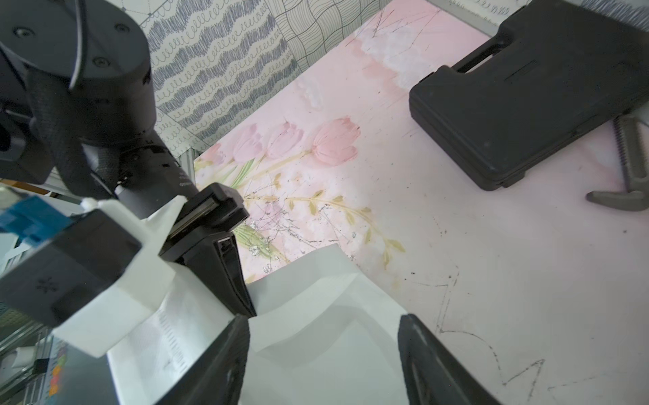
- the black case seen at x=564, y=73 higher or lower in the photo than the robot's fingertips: higher
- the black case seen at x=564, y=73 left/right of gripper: right
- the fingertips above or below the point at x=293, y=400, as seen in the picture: above
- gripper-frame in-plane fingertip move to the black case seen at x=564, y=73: right 11.9 inches, up 3.6 inches
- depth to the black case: 11.1 inches
